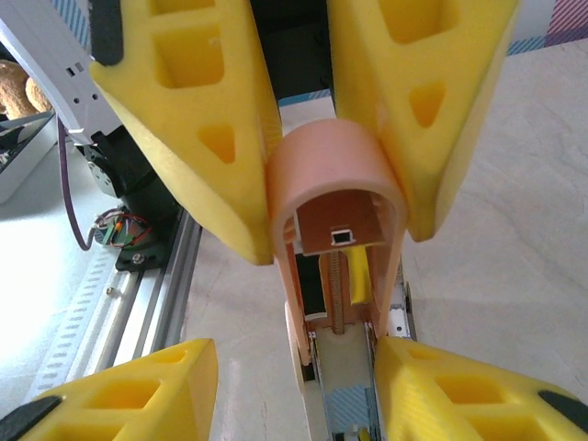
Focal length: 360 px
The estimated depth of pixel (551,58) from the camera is 56.2 centimetres.
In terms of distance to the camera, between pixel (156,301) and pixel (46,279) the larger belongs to pixel (46,279).
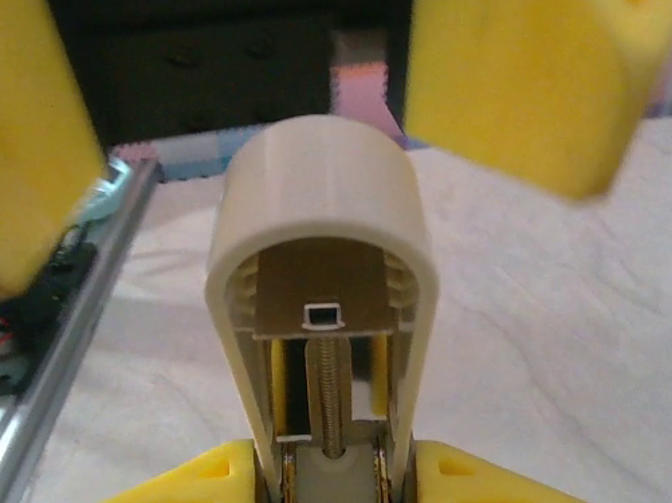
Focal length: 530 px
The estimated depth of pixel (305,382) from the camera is 7.8 centimetres.
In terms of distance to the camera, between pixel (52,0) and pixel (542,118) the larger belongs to pixel (52,0).
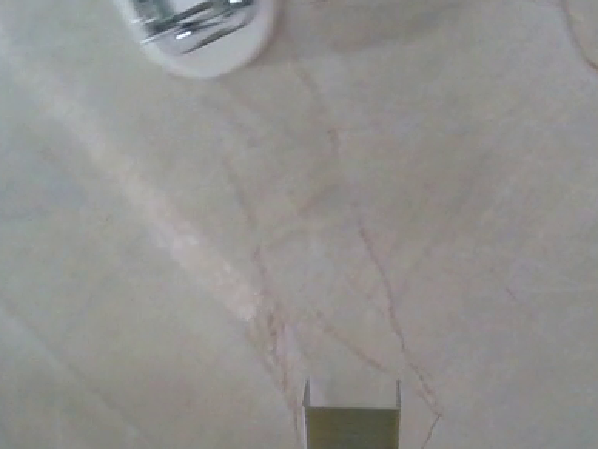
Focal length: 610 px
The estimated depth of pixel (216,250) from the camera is 14.2 centimetres.
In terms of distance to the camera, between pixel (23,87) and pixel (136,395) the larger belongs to pixel (136,395).
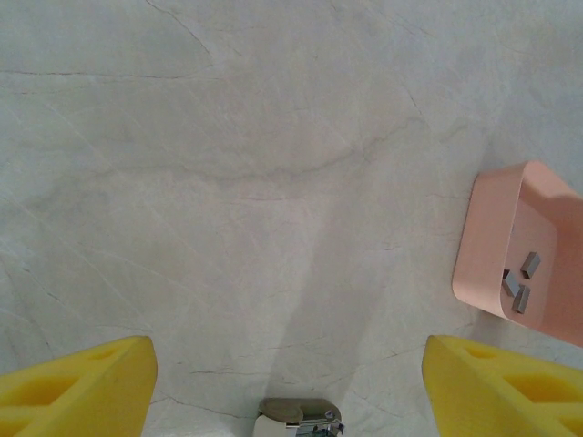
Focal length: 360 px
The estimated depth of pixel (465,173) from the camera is 30.9 centimetres.
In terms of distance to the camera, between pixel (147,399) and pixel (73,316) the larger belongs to pixel (73,316).
